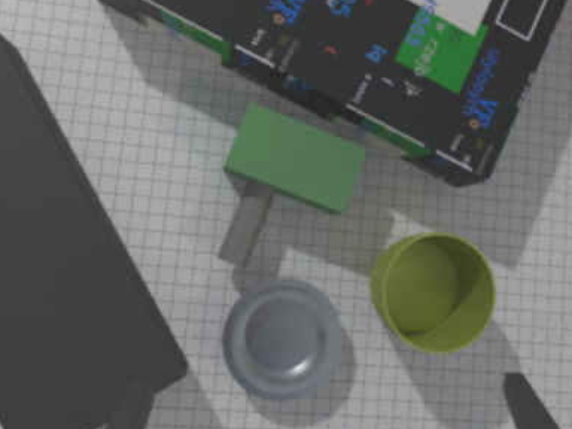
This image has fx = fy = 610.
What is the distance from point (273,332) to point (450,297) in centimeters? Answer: ~9.9 centimetres.
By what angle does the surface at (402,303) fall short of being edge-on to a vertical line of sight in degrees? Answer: ~90 degrees.
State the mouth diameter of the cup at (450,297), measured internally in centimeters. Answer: ~5.6 centimetres.
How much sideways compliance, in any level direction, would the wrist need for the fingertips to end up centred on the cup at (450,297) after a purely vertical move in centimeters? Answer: ~7.9 centimetres.
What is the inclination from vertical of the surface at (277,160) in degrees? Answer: ~90 degrees.
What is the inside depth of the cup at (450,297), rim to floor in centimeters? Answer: ~3.9 centimetres.
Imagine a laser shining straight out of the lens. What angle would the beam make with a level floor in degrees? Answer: ~84 degrees.
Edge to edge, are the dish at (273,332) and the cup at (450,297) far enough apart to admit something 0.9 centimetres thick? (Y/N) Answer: Y.
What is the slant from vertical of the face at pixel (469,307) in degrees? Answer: ~5 degrees.
